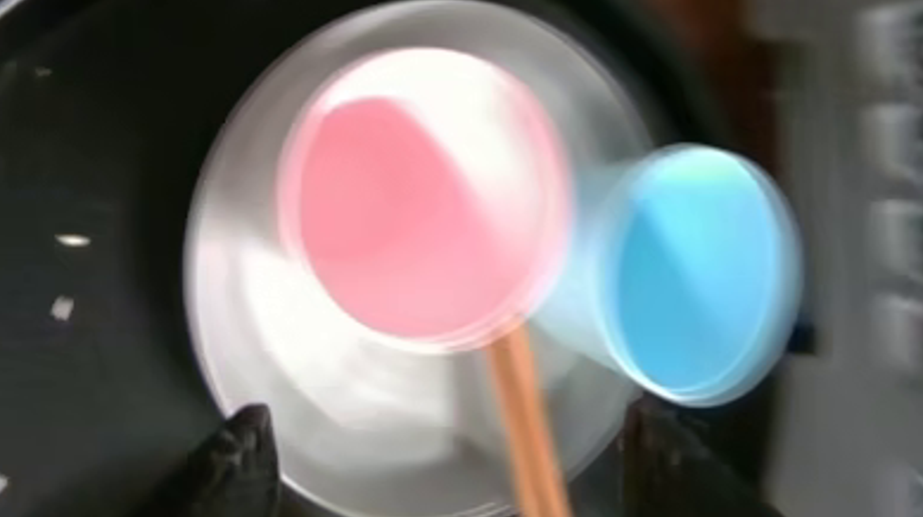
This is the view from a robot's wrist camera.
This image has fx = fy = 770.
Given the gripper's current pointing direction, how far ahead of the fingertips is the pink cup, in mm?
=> 113
